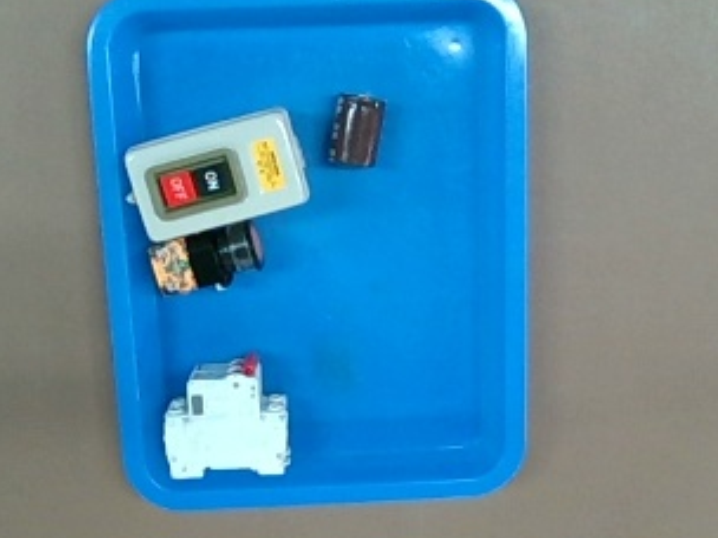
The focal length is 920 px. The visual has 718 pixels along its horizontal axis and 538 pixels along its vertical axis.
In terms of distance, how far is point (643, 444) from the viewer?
0.643 meters

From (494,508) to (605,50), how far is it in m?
0.320

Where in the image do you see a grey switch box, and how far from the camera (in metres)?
(218, 175), 0.536 metres

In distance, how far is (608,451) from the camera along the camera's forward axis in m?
0.643

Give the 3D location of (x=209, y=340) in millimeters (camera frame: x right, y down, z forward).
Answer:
(-101, 48, 611)

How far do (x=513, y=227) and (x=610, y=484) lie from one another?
0.683ft

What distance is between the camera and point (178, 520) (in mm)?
637

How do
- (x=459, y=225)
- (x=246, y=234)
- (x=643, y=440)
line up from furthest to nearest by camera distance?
(x=643, y=440) > (x=459, y=225) > (x=246, y=234)

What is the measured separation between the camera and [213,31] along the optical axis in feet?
1.868

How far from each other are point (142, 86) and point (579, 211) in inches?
11.55

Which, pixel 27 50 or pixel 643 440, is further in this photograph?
pixel 643 440

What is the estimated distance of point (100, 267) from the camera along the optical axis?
59.8cm

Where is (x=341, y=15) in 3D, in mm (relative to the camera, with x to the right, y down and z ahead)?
(-11, -155, 562)

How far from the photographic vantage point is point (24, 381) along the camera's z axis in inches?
24.07

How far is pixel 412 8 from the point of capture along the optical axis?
0.561 m

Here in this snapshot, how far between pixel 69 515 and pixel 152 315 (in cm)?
16.4

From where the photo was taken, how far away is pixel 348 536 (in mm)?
646

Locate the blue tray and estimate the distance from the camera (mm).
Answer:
[485,225], 598 mm

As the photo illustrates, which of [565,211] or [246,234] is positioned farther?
[565,211]
